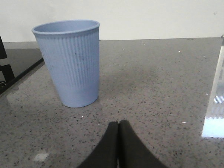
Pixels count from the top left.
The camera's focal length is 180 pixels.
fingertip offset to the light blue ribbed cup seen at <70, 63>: left by 5.7 cm / up by 2.0 cm / forward by 11.2 cm
